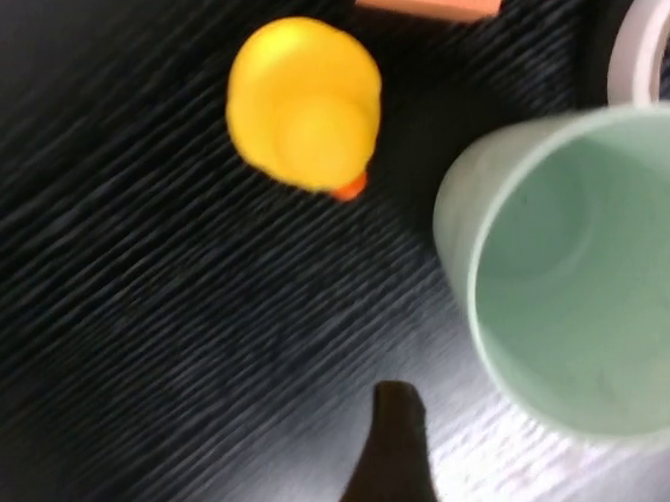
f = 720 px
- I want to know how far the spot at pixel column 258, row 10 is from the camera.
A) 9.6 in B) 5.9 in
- A
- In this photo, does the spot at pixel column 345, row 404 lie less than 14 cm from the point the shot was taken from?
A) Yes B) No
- B
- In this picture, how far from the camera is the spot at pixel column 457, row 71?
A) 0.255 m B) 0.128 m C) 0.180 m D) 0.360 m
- A
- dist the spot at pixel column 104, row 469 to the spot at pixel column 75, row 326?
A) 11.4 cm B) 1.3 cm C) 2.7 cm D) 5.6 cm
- D
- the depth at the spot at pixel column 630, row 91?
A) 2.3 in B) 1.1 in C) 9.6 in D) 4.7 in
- C
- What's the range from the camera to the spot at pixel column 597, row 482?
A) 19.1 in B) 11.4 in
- B
